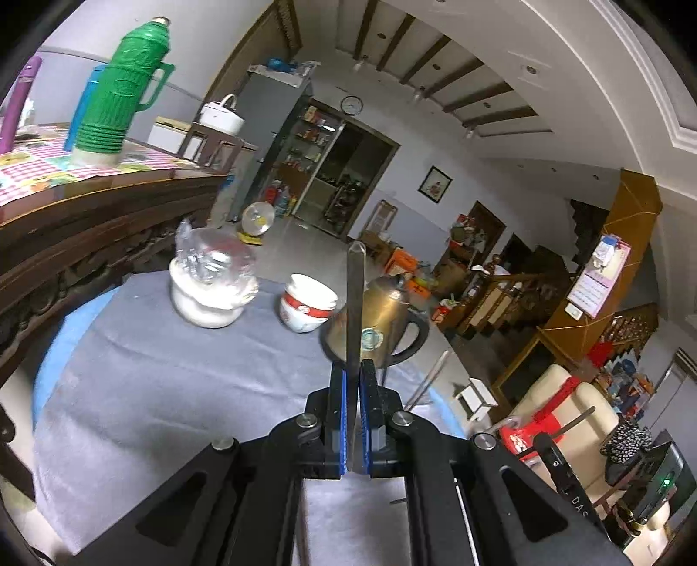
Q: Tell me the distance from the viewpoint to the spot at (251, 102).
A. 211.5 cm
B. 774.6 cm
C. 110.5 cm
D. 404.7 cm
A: A.
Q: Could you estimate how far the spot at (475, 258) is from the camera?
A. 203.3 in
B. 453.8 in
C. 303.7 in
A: A.
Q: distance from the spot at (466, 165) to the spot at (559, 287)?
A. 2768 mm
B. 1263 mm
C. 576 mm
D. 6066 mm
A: A.
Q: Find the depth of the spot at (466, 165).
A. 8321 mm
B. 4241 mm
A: B.
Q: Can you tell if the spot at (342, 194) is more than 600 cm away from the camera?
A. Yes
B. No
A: B.
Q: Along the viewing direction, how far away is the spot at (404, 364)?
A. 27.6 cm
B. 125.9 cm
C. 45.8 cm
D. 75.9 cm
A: D.
